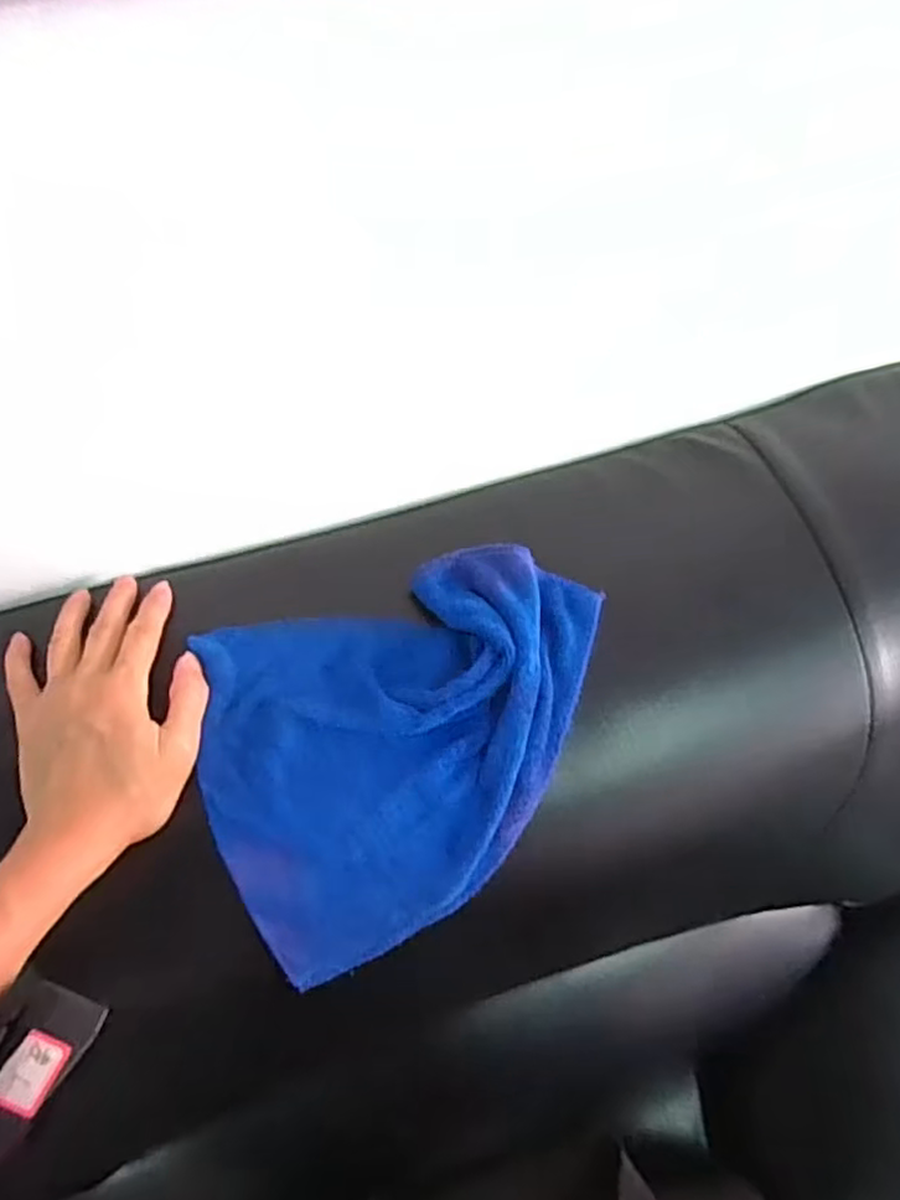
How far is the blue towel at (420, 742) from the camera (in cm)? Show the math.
Opposite edges: (196, 774), (595, 643)
Physical span ~ 22.4 cm
Span in pixels = sqrt((595 - 196)**2 + (774 - 643)**2) = 420 px
Focal length ~ 760 px
Depth = focal length * physical span / span in pixels = 760 * 22.4 / 420 = 40.5 cm
